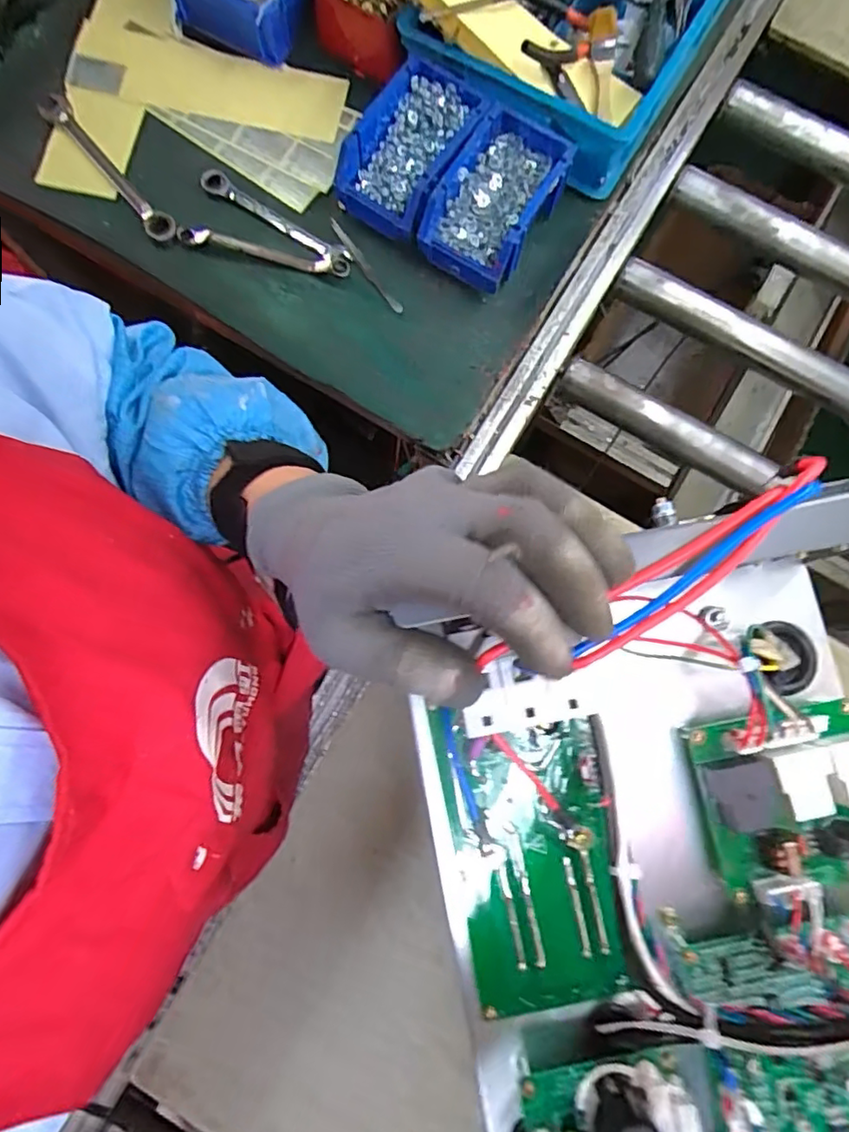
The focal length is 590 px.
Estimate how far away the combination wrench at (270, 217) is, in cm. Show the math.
Edges: (202, 173), (350, 263)
Actual size parallel to the image plane ≈ 19.2 cm
Size in pixels = √((350 - 202)² + (263 - 173)²) = 173 px
Distance = focal length × actual size / size in pixels = 590 × 19.2 / 173 = 65.5 cm
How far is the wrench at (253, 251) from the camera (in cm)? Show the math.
Edges: (177, 237), (351, 267)
Actual size parallel to the image plane ≈ 19.3 cm
Size in pixels = √((351 - 177)² + (267 - 237)²) = 177 px
Distance = focal length × actual size / size in pixels = 590 × 19.3 / 177 = 64.3 cm
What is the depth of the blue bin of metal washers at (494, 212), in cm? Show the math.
Edges: (541, 125), (447, 275)
Actual size parallel to the image plane ≈ 18.6 cm
Size in pixels = √((541 - 447)² + (275 - 125)²) = 177 px
Distance = focal length × actual size / size in pixels = 590 × 18.6 / 177 = 62.0 cm
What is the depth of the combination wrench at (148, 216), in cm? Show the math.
Edges: (45, 99), (172, 240)
Actual size parallel to the image plane ≈ 21.0 cm
Size in pixels = √((172 - 45)² + (240 - 99)²) = 190 px
Distance = focal length × actual size / size in pixels = 590 × 21.0 / 190 = 65.2 cm
